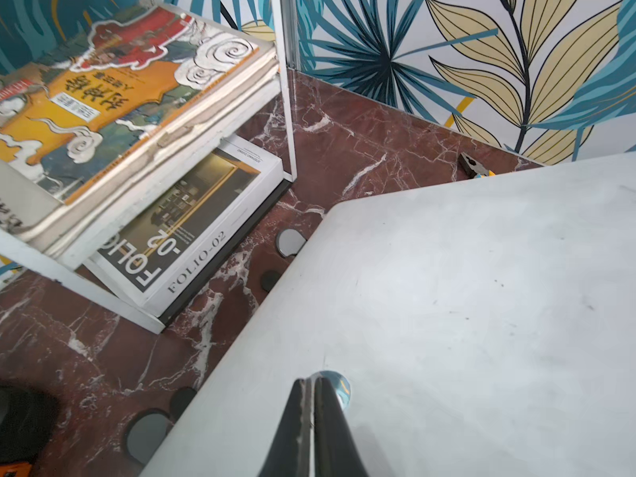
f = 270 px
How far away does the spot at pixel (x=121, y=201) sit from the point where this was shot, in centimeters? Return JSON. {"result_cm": 21.7}
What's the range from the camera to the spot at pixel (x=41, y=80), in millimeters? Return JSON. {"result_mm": 248}
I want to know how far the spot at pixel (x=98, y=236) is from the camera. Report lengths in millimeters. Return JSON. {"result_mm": 214}
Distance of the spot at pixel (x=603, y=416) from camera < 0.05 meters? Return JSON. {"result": false}
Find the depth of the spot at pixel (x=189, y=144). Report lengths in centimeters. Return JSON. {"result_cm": 24.8}
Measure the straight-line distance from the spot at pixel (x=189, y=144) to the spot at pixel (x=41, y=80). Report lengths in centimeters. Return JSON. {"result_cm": 15.7}
